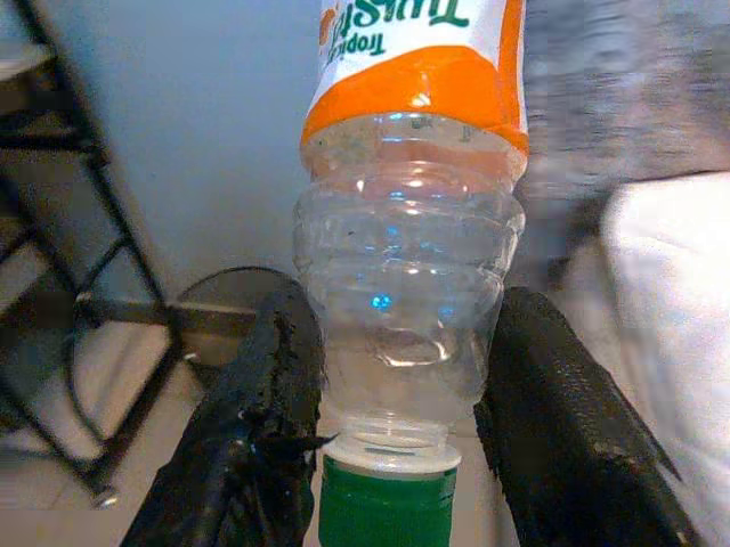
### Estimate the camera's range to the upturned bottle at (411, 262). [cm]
7.8 centimetres

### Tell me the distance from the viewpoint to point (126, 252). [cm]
89.2 centimetres

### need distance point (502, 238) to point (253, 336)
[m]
0.047 metres

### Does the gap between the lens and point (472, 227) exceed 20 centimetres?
No

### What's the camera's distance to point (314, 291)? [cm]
8.7 centimetres

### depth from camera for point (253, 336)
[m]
0.079 metres

